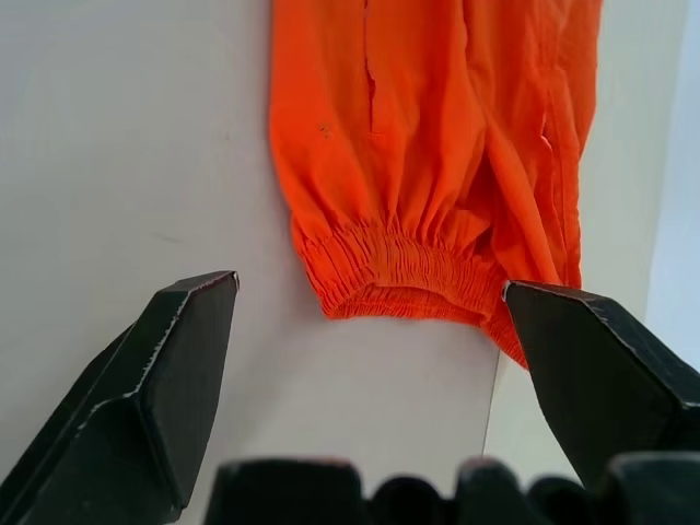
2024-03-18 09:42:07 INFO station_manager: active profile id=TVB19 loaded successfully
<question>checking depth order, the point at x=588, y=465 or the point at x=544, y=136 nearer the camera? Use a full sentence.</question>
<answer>Of the point at x=544, y=136 and the point at x=588, y=465, the one nearer the lens is the point at x=588, y=465.</answer>
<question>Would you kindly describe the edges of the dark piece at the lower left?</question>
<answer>Its edges are scuffed, with pale worn lines showing along them.</answer>
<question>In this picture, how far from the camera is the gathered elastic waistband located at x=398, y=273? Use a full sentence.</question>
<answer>The camera is separated from the gathered elastic waistband located at x=398, y=273 by 19.0 centimetres.</answer>
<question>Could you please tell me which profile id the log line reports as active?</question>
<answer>TVB19</answer>
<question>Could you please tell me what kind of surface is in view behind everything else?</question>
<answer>A plain, pale, whitish surface</answer>
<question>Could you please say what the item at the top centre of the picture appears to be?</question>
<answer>A piece of orange fabric, probably a garment</answer>
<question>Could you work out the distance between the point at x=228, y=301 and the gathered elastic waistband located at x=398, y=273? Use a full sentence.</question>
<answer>The distance of the point at x=228, y=301 from the gathered elastic waistband located at x=398, y=273 is about 10.6 centimetres.</answer>
